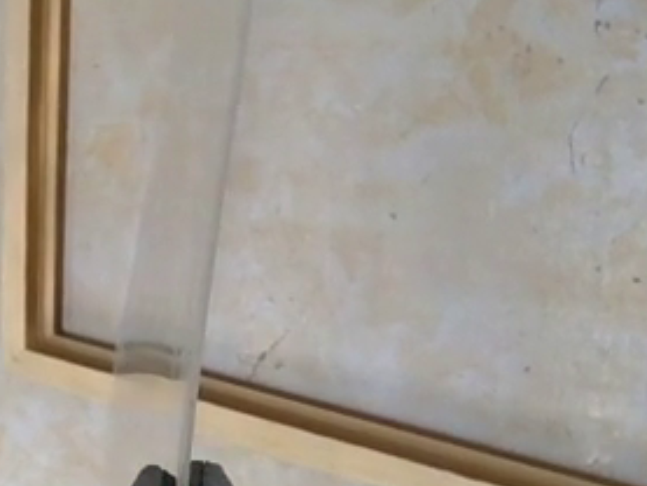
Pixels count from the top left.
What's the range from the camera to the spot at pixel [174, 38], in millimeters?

403 mm

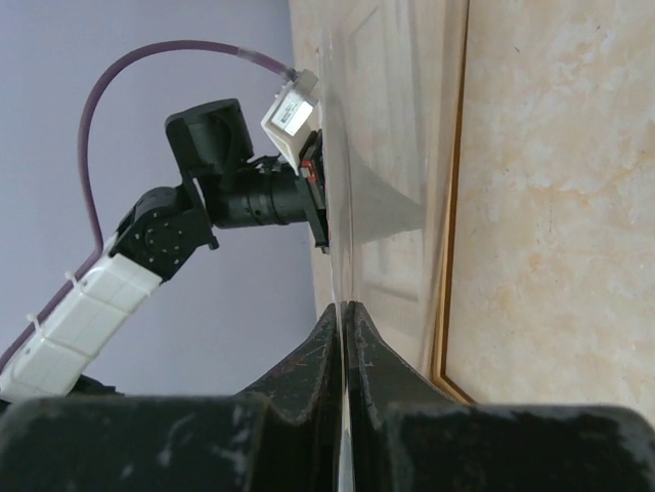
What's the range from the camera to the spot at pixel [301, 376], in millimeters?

84 mm

